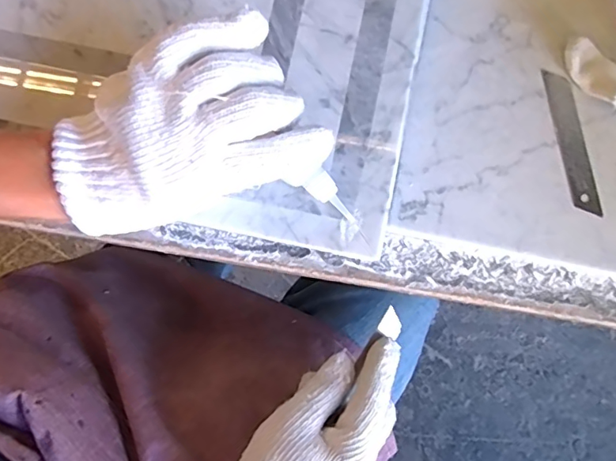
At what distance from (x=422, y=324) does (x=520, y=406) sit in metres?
0.72

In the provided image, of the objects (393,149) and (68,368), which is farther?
(68,368)

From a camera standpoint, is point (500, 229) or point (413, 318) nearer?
point (500, 229)

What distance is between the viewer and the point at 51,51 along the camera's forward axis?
34.0 cm

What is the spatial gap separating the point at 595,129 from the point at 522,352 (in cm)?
84.8

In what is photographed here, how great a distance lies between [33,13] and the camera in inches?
13.54

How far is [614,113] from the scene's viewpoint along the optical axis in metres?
0.35

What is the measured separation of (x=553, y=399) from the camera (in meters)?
1.06

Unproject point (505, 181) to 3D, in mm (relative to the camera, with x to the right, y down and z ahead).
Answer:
(131, -32, 338)

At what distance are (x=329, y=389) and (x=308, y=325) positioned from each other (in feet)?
0.37

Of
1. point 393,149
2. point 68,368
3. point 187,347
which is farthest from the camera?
point 187,347

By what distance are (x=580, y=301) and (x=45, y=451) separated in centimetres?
36.0

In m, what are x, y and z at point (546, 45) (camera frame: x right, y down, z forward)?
(0.166, -0.129, 0.354)

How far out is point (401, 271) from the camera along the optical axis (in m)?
0.34

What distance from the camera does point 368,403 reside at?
13.25 inches

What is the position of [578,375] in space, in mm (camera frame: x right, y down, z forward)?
(569, 305, 1073)

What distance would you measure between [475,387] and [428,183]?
861 mm

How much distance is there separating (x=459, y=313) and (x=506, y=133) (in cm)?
80.0

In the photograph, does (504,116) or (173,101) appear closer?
(173,101)

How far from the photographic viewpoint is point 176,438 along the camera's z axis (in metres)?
0.38

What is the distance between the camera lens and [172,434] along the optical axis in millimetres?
378

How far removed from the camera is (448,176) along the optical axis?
0.34 meters

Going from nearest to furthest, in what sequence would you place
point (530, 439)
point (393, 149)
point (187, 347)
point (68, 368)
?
1. point (393, 149)
2. point (68, 368)
3. point (187, 347)
4. point (530, 439)
